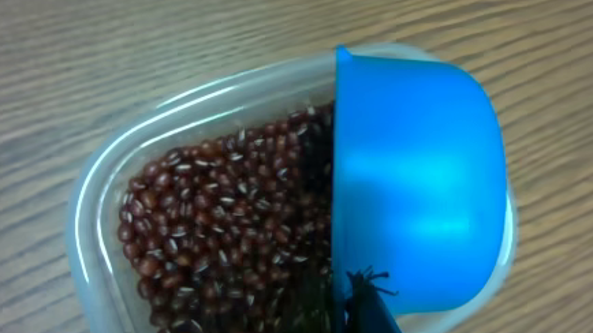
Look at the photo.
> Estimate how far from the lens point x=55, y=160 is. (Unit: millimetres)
Approximately 219 mm
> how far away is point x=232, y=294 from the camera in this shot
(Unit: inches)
Approximately 7.1 in
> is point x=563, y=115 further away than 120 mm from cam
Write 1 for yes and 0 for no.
1
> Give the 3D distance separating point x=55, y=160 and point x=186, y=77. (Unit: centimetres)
Approximately 7.1 cm
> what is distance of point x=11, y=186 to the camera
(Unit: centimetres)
Approximately 21.5 cm
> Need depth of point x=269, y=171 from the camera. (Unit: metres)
Approximately 0.189 m
